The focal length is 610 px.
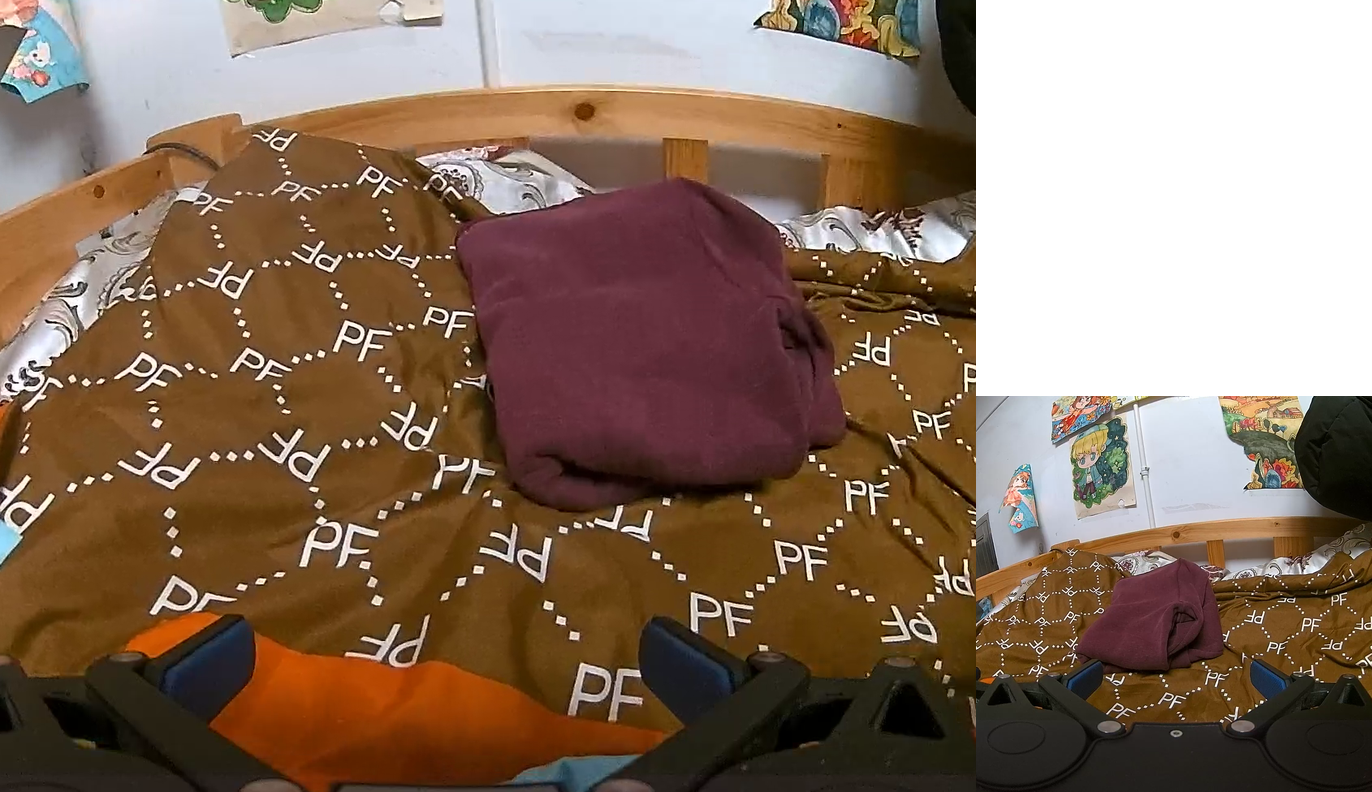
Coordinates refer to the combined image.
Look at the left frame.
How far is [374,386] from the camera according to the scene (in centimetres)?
35.4

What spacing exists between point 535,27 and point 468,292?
0.374 metres

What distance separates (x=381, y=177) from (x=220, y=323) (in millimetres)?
201

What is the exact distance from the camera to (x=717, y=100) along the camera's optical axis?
544mm

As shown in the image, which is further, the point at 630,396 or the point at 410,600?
the point at 630,396

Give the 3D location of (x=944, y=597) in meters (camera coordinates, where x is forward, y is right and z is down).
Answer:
(0.238, 0.246, 0.096)

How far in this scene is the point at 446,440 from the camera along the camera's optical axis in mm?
333

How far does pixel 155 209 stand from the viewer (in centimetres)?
46.7

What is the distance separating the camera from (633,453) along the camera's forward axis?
0.285 meters

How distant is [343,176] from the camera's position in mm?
458

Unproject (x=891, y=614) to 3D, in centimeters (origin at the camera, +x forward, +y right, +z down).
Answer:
(23.6, 20.5, 10.0)

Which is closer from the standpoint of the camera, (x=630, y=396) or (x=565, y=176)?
(x=630, y=396)

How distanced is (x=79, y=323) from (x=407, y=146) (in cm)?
38.3

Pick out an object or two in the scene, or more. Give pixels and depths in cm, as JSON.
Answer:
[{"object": "wooden bed rail", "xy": [524, 117], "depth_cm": 57.7}, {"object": "folded maroon garment", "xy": [645, 350], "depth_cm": 32.6}, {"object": "brown patterned blanket", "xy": [294, 414], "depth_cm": 31.4}]

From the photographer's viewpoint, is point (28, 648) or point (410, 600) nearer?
point (28, 648)

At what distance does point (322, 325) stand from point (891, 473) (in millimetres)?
374

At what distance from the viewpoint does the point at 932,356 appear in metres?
0.375

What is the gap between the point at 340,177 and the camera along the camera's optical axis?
1.498ft
